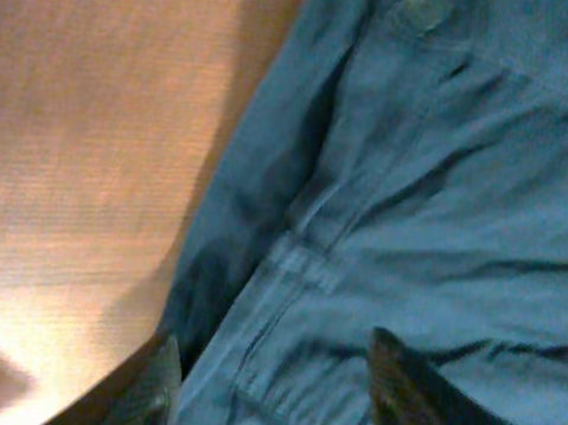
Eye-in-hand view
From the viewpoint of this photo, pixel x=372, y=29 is 15.2 cm away.
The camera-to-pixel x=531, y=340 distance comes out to 20.5 cm.
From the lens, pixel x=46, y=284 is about 15.4 cm away.
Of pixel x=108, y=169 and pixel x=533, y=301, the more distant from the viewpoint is pixel x=533, y=301.
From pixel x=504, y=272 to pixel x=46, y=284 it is 20.9 cm.
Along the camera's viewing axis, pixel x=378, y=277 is 17.4 cm out.
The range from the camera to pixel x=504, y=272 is 19.1 cm.
